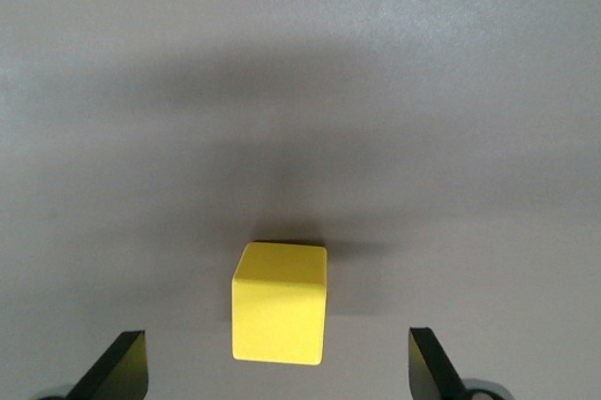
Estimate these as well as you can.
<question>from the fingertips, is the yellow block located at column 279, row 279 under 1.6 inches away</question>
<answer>no</answer>
